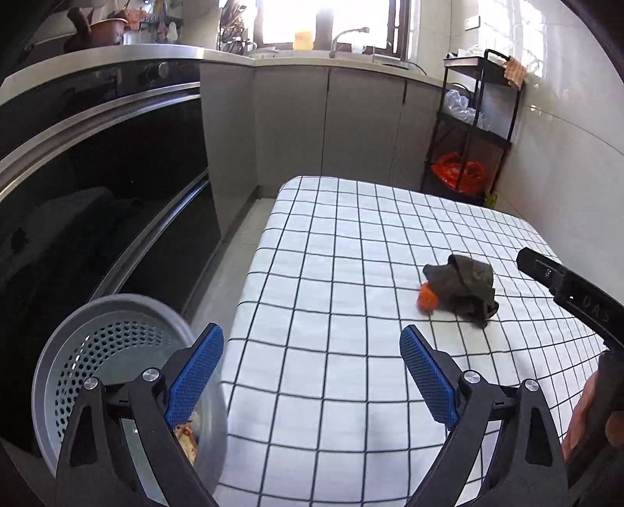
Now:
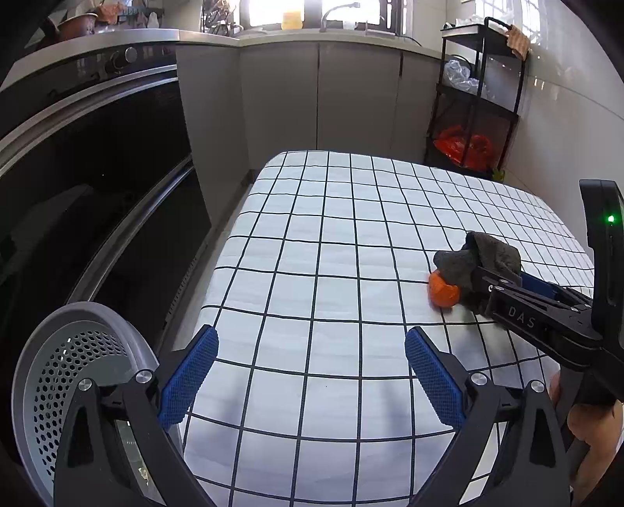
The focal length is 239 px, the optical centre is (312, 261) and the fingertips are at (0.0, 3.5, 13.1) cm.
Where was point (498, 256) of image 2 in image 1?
[474, 272]
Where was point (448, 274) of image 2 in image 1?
[435, 284]
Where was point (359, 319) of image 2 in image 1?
[365, 314]
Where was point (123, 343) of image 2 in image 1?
[169, 328]
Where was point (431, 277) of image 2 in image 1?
[421, 286]
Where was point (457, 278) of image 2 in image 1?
[442, 287]
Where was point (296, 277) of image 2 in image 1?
[317, 282]
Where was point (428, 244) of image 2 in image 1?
[420, 261]
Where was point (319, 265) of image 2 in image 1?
[334, 274]
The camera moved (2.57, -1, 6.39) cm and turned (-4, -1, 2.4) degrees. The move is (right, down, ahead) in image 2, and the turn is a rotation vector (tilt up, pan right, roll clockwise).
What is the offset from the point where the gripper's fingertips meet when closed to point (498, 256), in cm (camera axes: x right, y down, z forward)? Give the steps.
In image 1: (474, 272)
Lens distortion: too large to triangulate
Depth by eye ≈ 16.0 cm
Right of the camera ≈ 16.0 cm
Down from the camera ≈ -0.4 cm
From the fingertips = (right, down, depth) - fingertips = (16.0, -0.4, 16.0) - (0.0, 3.5, 13.1) = (16.0, -3.9, 2.9) cm
Between the fingers? no
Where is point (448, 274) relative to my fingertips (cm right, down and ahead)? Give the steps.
In image 1: (435, 284)
Lens distortion: too large to triangulate
Depth by eye ≈ 18.1 cm
Right of the camera ≈ 11.6 cm
Down from the camera ≈ 1.2 cm
From the fingertips = (right, down, depth) - fingertips = (11.6, 1.2, 18.1) - (0.0, 3.5, 13.1) = (11.6, -2.3, 5.0) cm
Between the fingers? no
